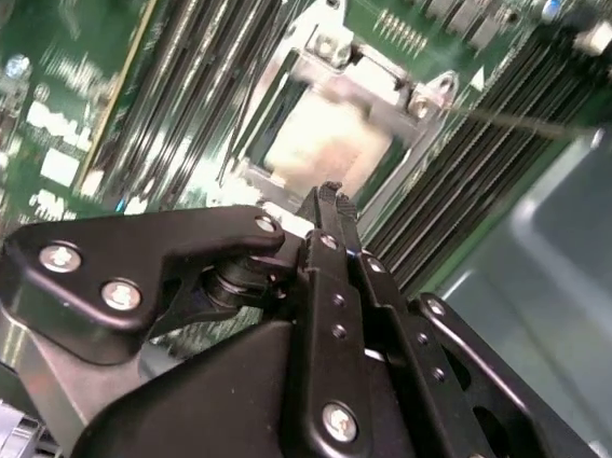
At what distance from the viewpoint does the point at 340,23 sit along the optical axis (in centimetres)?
16.0

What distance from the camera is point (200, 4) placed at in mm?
155

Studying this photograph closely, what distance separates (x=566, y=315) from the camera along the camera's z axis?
6.09 inches

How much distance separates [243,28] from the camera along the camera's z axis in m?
0.160

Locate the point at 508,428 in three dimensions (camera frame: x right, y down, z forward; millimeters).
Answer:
(46, 46, 97)

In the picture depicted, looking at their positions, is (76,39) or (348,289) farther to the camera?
(76,39)

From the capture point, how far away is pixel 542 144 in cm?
18.8

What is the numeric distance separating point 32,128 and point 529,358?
0.217 metres

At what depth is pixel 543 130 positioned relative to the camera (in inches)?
7.27

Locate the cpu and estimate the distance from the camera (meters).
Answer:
[329,140], 0.176 meters

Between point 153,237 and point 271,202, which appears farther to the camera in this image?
point 271,202

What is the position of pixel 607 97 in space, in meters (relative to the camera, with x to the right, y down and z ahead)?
(0.125, -0.055, 0.179)

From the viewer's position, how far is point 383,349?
100 millimetres

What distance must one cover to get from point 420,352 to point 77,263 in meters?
0.070

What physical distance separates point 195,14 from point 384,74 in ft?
0.245

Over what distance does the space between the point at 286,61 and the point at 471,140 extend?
0.279ft

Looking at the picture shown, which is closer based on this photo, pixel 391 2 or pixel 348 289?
pixel 348 289

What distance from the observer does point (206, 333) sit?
0.230 meters
